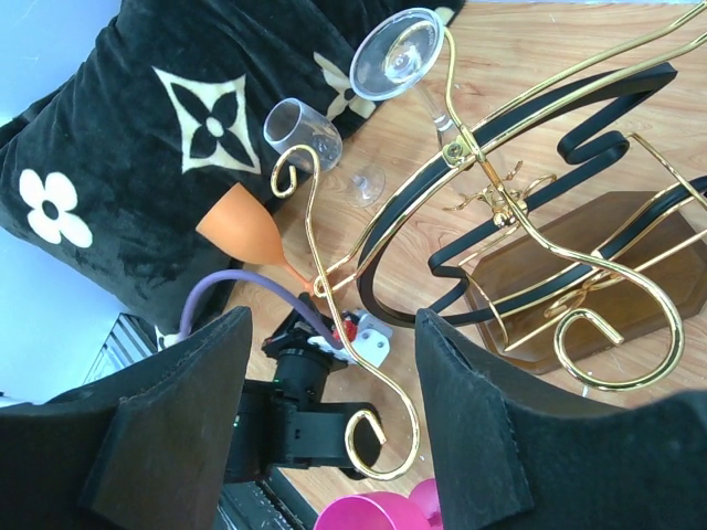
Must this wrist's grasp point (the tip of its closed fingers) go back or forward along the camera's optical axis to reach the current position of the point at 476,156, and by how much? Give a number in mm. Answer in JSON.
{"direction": "forward", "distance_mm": 61}

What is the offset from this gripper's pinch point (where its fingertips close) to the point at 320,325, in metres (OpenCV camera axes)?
(-0.023, 0.044, 0.284)

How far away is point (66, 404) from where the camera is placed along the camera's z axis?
6.7 centimetres

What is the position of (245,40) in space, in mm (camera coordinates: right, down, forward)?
(-128, -272, 523)

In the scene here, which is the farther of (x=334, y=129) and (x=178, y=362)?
(x=334, y=129)

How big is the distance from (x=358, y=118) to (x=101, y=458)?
0.650m

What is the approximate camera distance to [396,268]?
1.833 feet

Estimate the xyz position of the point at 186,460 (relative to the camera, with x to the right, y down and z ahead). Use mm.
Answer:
(-35, 42, 91)

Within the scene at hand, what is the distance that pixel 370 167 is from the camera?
2.074 feet

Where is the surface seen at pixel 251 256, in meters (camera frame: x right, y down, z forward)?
(-0.126, -0.007, 0.548)

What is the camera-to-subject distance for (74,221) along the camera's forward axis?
566 mm

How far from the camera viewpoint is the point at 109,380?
0.280 feet

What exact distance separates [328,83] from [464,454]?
1.911ft

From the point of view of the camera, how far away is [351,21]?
57.6 centimetres

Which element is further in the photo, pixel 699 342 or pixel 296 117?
pixel 296 117

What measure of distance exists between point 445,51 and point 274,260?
0.390m

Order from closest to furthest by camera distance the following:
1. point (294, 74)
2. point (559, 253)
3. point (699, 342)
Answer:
point (559, 253) → point (699, 342) → point (294, 74)

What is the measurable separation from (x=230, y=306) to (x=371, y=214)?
0.950 feet

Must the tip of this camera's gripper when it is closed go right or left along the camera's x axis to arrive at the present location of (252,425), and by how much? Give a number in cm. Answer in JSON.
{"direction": "left", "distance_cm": 7.6}

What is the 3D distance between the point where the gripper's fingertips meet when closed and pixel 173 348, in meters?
0.058

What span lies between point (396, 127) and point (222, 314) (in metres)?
0.411

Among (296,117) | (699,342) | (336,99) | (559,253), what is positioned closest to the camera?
(559,253)

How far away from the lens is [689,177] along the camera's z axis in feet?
1.334

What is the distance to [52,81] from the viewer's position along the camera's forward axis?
2.189 feet

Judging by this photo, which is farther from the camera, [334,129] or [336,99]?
[336,99]

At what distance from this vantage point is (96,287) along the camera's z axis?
84.1 centimetres

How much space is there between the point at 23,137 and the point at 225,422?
2.137 ft
